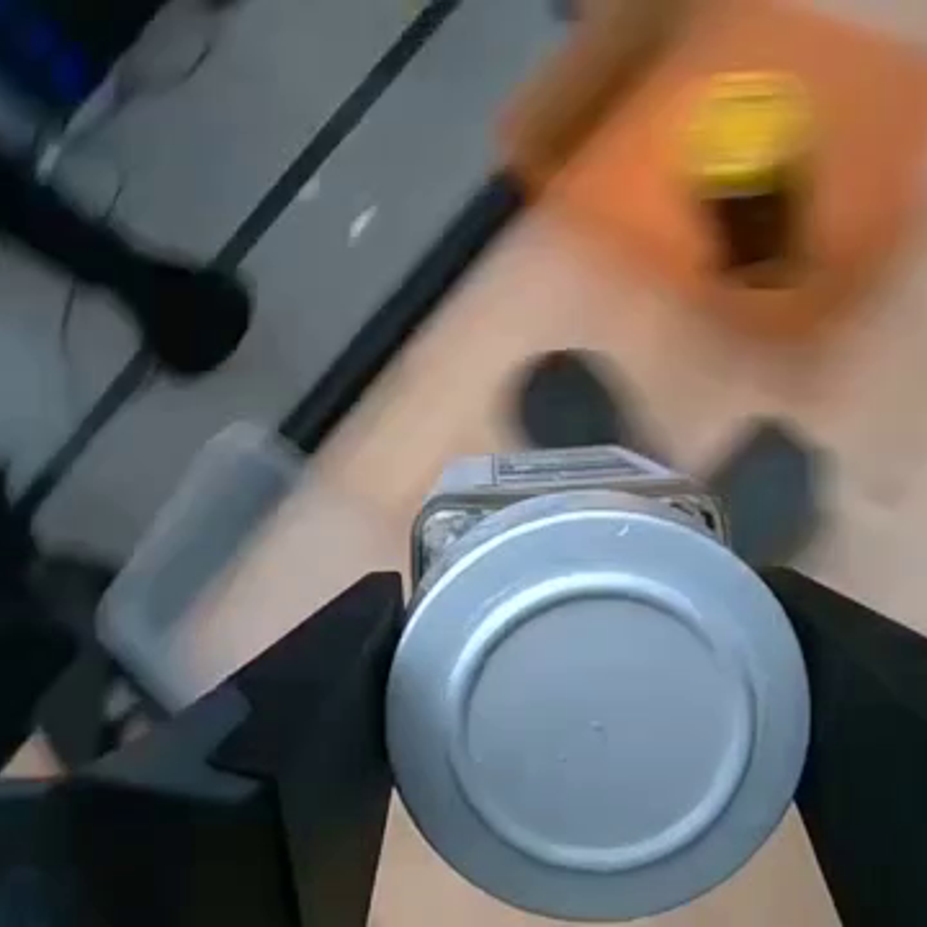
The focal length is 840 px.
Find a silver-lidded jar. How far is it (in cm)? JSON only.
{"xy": [601, 704], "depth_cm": 8.5}
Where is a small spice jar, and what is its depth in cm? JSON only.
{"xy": [750, 130], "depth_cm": 31.3}
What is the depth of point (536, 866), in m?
0.086
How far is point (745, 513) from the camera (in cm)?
30.0
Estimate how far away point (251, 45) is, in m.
1.918
